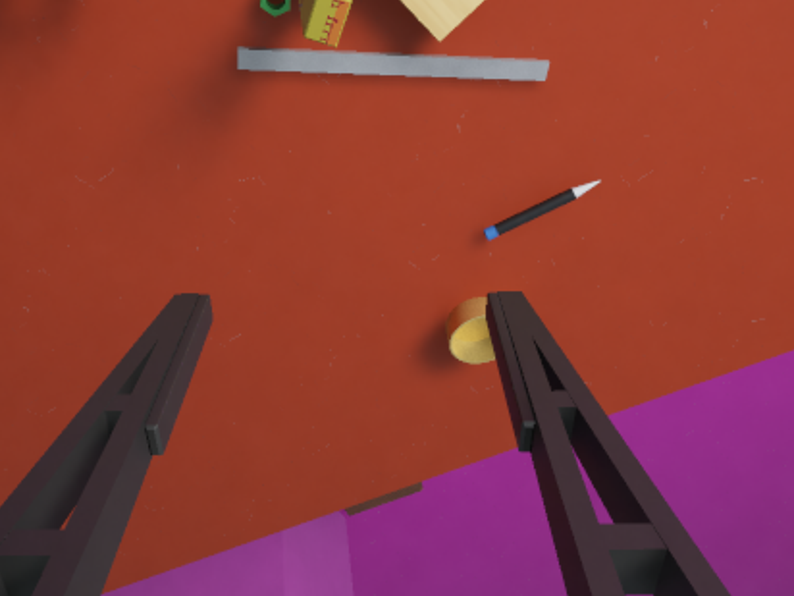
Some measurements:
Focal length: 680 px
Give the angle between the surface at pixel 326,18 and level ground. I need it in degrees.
~0°
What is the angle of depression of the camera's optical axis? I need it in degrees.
~47°
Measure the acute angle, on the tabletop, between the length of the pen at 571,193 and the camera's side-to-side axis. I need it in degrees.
~26°
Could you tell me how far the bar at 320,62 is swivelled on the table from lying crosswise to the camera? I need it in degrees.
~6°
